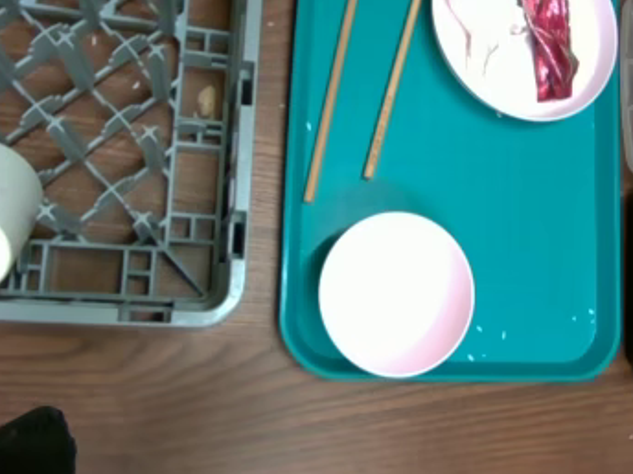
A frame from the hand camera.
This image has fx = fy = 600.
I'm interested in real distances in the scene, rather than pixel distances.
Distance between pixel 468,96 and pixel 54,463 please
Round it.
~48 centimeters
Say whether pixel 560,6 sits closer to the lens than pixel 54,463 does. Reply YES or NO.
NO
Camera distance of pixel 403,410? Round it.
Pixel 403,410 sits about 48 centimeters away.
